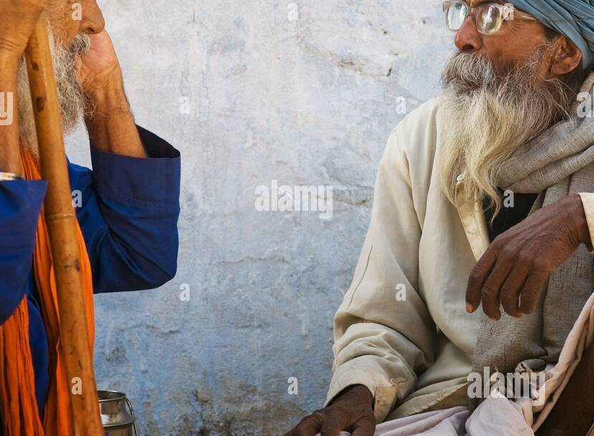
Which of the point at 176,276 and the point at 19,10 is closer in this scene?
the point at 19,10

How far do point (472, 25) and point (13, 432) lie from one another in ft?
7.38

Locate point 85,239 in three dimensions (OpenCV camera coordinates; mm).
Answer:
(-595, 62, 3101)

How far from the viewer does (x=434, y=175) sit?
3859mm

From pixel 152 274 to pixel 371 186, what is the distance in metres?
2.07

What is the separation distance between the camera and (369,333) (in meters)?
3.71

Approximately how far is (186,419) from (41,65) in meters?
2.72

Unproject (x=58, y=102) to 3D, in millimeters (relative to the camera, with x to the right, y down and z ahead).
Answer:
(-592, -287, 2745)

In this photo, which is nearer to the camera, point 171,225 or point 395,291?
point 171,225

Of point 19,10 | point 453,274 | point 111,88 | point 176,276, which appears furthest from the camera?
point 176,276

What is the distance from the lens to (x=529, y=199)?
3812mm

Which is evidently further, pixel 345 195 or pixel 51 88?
pixel 345 195

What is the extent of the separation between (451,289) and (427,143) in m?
0.56

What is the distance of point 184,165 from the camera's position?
4.92m

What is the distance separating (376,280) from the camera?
382cm

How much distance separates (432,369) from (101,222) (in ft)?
4.25

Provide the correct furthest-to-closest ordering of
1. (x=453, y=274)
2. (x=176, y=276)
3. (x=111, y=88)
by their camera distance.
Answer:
(x=176, y=276), (x=453, y=274), (x=111, y=88)

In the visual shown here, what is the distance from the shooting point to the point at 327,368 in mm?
5003

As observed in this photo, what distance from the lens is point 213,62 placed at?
4903 mm

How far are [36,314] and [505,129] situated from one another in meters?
1.80

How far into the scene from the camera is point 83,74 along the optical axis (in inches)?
119

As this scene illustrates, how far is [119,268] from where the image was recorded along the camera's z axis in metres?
3.13

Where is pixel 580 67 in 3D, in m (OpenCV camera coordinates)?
(1.03, -0.55, 4.02)
